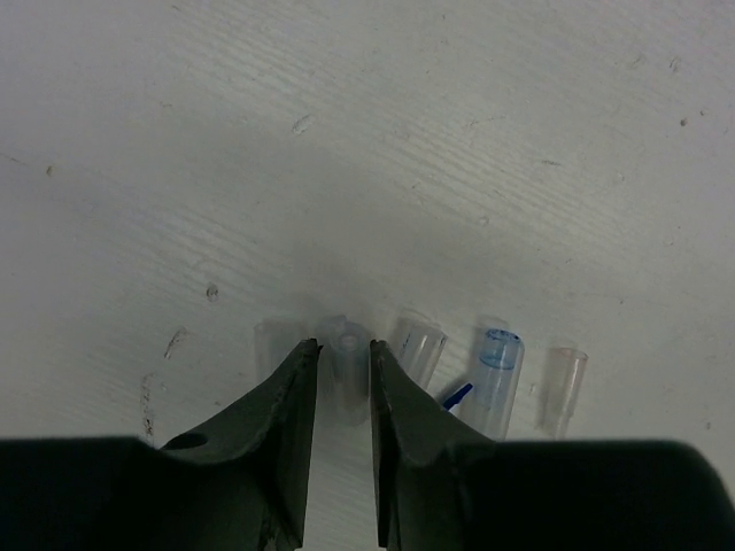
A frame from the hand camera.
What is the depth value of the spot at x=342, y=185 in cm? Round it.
14
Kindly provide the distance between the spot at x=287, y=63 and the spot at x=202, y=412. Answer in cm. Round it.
12
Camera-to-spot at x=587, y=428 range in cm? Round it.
17
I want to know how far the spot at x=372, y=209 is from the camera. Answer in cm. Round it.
14
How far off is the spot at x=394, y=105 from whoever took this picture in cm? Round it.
14
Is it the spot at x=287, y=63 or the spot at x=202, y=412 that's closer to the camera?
spot at x=287, y=63
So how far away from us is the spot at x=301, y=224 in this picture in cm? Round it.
14
